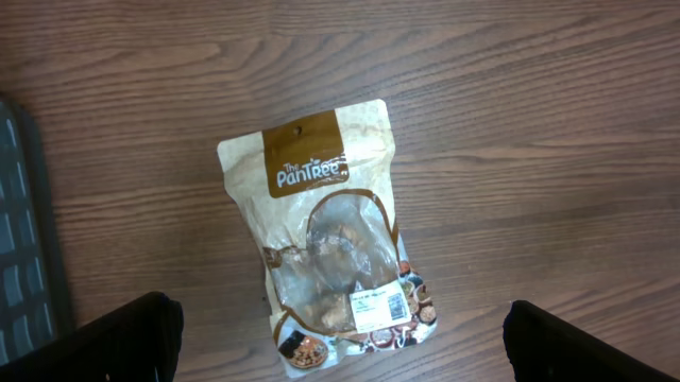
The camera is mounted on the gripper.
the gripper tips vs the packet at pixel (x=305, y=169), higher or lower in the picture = Lower.
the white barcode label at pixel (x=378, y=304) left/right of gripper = Right.
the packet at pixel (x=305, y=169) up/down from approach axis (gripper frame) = 39 mm down.
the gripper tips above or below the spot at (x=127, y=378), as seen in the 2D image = Above.
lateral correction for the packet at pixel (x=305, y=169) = Left.
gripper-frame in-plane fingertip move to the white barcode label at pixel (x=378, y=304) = 33 mm to the right, 149 mm down.
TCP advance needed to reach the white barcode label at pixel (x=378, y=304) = 157 mm.
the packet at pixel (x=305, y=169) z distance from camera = 291 mm.
